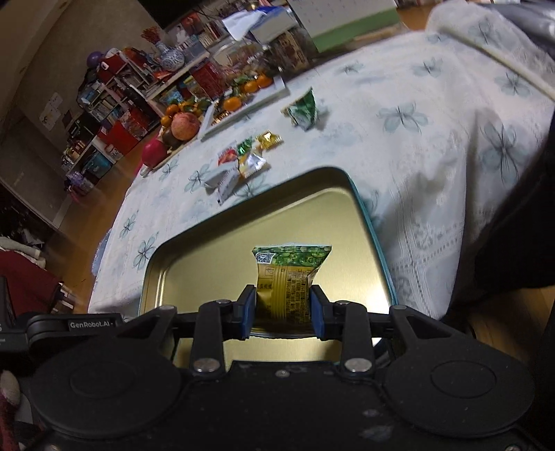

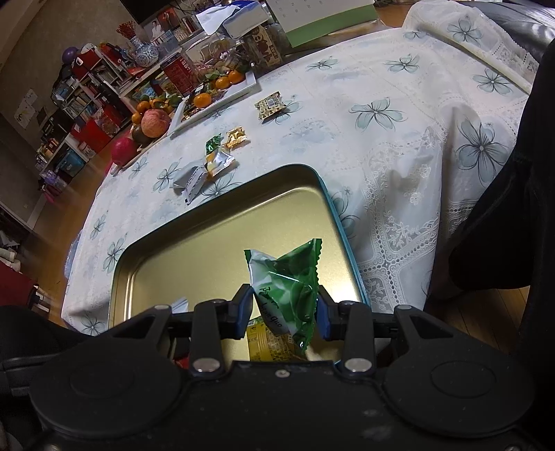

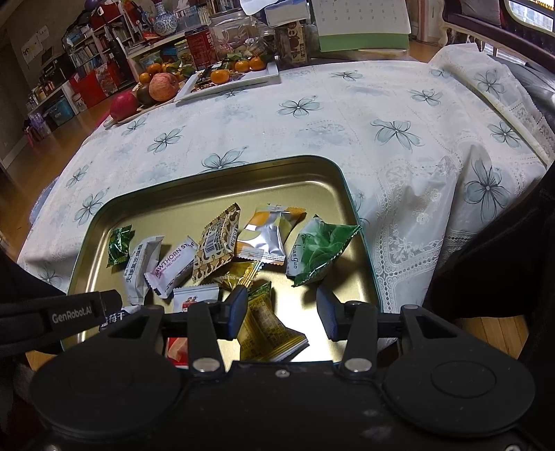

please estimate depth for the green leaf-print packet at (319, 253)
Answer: 0.189 m from the camera.
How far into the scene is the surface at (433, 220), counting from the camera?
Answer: About 0.239 m.
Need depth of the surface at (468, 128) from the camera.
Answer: The camera is 0.265 m from the surface at (468, 128).
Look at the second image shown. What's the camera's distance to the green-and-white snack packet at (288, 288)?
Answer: Looks like 0.124 m.
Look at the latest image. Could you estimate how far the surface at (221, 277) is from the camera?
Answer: The depth is 0.207 m.
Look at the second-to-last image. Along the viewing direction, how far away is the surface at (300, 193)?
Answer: It's 0.286 m away.
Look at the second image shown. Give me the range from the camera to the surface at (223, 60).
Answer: I'd estimate 0.708 m.
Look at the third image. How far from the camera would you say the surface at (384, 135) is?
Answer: The depth is 0.313 m.
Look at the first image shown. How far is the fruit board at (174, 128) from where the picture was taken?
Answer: Approximately 0.617 m.
